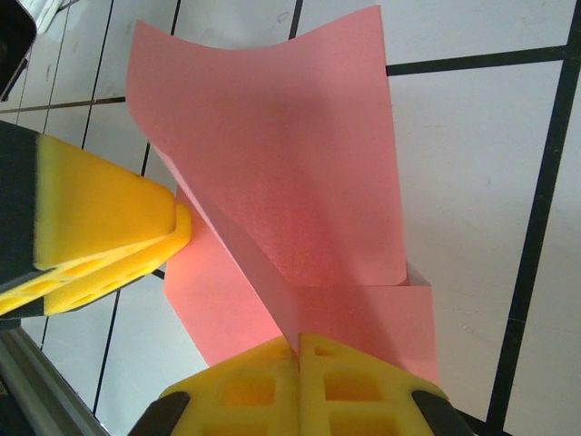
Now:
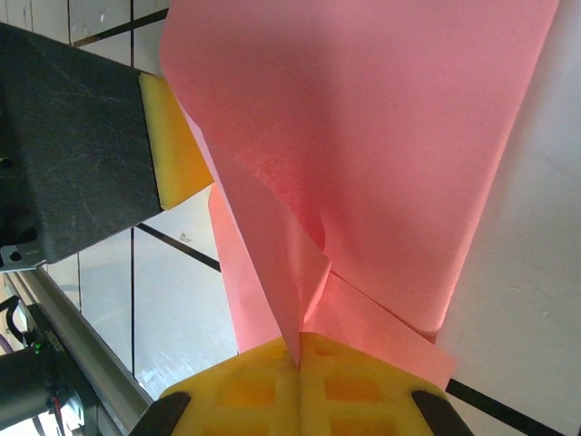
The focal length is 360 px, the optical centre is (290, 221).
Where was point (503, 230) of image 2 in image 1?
[437, 268]
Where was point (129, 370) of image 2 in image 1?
[90, 409]
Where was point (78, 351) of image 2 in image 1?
[26, 395]
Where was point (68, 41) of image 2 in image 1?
[90, 98]
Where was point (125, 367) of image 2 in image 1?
[87, 406]
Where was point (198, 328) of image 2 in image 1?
[179, 357]
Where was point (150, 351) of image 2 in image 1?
[120, 386]
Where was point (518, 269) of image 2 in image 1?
[447, 295]
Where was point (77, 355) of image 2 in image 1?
[24, 399]
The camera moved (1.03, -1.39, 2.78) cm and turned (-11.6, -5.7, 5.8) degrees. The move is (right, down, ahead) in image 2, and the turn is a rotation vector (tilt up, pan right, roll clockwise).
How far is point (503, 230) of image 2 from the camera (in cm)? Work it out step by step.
Same point in image 1: (437, 268)
Lens distortion: small
Corrected for the turn = (437, 268) rotated by (11.6, 5.7, -5.8) degrees = (481, 178)
Parallax in y = 178 − 230 = -52 px
Pixels from centre = 178 − 221 = -43 px
Depth = (focal length × move down − pixels from centre × move ahead) / parallax = (360 × (-1.39) − (-43) × 2.78) / (-52) = (-500.4 − (-119.54)) / (-52) = -380.86 / (-52) = 7.3 cm
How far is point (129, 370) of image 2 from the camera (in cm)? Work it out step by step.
Same point in image 1: (90, 409)
Lens distortion: small
Corrected for the turn = (90, 409) rotated by (11.6, 5.7, -5.8) degrees = (162, 333)
Parallax in y = 333 − 370 = -37 px
Pixels from centre = 333 − 221 = 112 px
Depth = (focal length × move down − pixels from centre × move ahead) / parallax = (360 × (-1.39) − 112 × 2.78) / (-37) = (-500.4 − 311.36) / (-37) = -811.76 / (-37) = 21.9 cm
